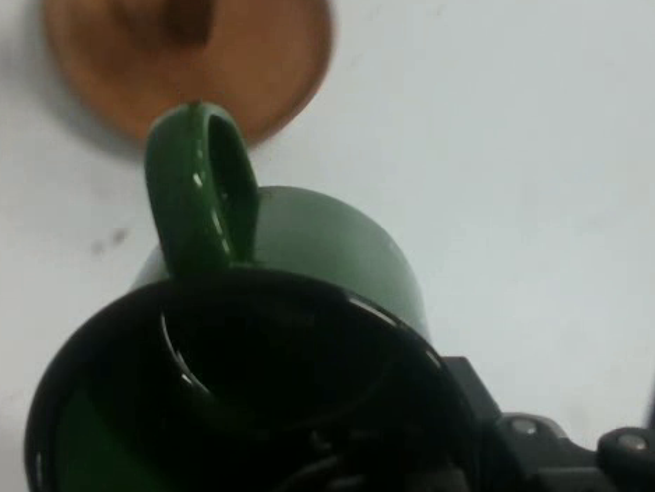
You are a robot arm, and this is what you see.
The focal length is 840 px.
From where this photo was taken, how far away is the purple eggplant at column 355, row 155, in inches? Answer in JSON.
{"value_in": null}
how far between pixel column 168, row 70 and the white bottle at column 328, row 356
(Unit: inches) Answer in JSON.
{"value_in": null}
i need the depth for pixel column 124, row 95
(Unit: inches) Answer in JSON.
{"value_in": 16.7}
